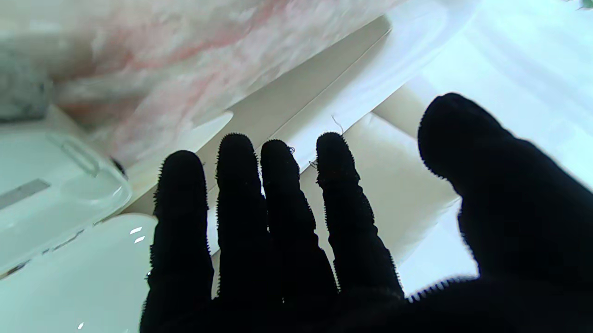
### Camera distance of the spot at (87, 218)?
Somewhere near 0.282 m.

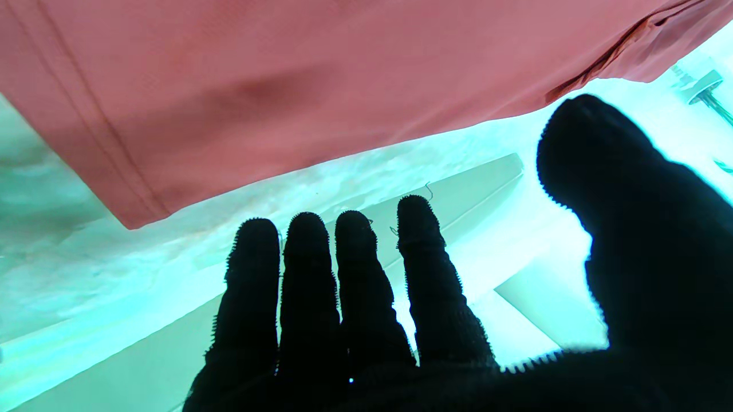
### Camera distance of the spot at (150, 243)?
Somewhere near 0.203 m.

